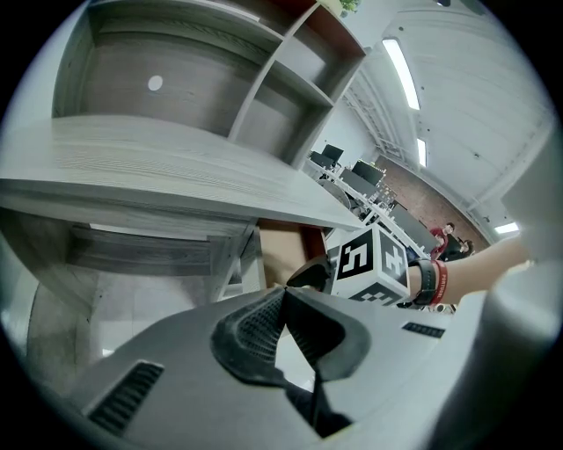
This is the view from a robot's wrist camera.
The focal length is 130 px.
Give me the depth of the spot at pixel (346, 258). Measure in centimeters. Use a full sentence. The camera sees the spot at pixel (346, 258) at a depth of 14.4 centimeters.
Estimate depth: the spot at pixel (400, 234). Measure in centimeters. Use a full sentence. From where the picture was taken, the spot at pixel (400, 234) is about 150.3 centimeters away.
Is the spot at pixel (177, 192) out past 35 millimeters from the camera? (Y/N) Y.
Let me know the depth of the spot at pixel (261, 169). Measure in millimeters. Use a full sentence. The range from the camera to the spot at pixel (261, 169) is 243 millimeters.
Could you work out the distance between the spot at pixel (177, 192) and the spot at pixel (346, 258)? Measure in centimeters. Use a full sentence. The distance of the spot at pixel (177, 192) from the spot at pixel (346, 258) is about 17.9 centimeters.
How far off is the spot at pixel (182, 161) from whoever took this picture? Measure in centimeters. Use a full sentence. The depth of the spot at pixel (182, 161) is 12.3 centimeters.
